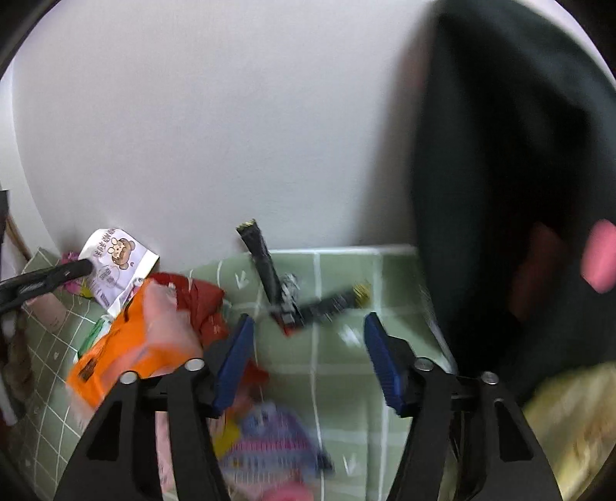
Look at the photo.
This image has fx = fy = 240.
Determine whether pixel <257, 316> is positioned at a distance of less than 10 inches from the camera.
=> Yes
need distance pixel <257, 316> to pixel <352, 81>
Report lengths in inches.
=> Roughly 6.8 inches
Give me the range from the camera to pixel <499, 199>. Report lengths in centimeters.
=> Roughly 8.7 centimeters
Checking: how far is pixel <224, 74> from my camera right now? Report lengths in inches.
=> Roughly 4.3 inches
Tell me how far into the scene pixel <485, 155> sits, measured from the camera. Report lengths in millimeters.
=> Roughly 83 millimeters
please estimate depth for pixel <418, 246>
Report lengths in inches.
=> Roughly 4.8 inches
